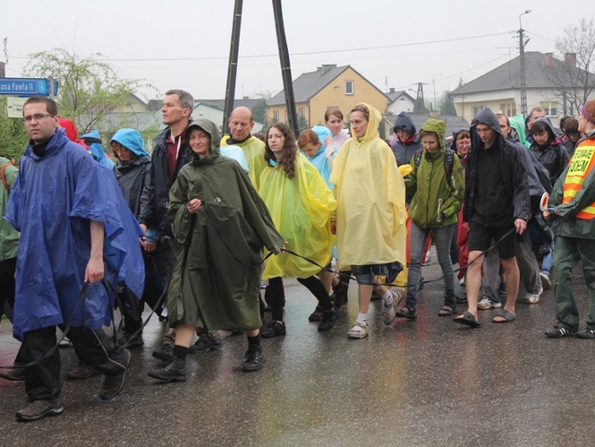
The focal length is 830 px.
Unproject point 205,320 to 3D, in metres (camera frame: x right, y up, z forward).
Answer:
(-0.65, -0.69, 5.88)

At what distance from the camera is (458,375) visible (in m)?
5.92

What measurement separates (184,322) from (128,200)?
189 cm

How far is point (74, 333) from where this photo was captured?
5415 millimetres

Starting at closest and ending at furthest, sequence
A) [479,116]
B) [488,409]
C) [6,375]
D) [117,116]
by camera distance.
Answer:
[488,409] → [6,375] → [479,116] → [117,116]

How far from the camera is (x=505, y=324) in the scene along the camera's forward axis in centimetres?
760

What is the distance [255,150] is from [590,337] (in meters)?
3.41

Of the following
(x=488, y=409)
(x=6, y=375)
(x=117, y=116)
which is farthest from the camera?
(x=117, y=116)

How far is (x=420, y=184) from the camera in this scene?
27.2ft

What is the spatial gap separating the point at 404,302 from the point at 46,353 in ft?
14.7

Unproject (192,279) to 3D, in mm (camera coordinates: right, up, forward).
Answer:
(-746, -402, 5907)

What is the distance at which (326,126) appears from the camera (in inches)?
430

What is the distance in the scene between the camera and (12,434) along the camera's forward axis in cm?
499

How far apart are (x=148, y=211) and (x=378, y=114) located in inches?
89.0

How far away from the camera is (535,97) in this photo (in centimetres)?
7837

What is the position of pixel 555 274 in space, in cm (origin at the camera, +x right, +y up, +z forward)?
(217, -43, 697)

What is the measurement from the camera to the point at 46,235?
5303mm

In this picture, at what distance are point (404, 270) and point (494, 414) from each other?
3426mm

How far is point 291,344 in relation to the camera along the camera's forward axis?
23.3 ft

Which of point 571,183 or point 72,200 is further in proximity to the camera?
point 571,183

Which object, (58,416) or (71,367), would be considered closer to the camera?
(58,416)

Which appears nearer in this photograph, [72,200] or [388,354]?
[72,200]

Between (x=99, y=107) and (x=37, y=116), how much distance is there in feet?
72.7
